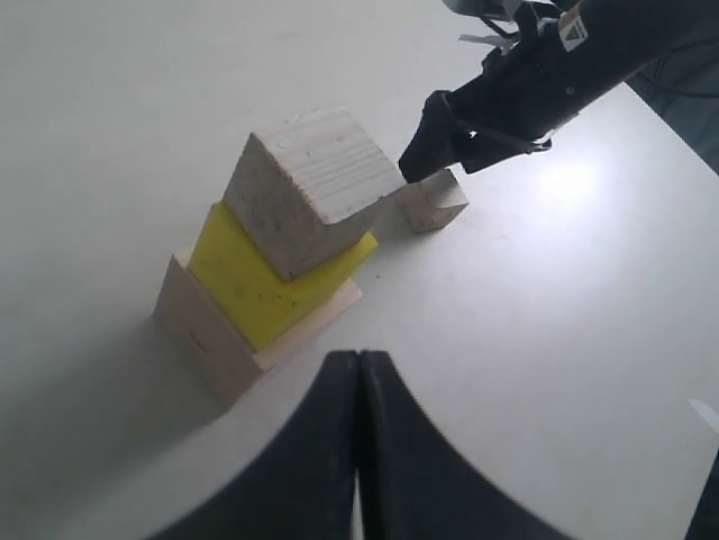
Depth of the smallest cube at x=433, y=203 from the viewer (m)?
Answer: ~0.450 m
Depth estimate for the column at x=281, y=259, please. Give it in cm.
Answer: ~23.7 cm
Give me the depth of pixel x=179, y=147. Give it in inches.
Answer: ~16.7 in
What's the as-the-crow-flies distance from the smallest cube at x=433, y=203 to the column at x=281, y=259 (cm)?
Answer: ~23.6 cm
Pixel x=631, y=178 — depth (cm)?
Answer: ~67.4 cm
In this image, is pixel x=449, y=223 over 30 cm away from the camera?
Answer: Yes
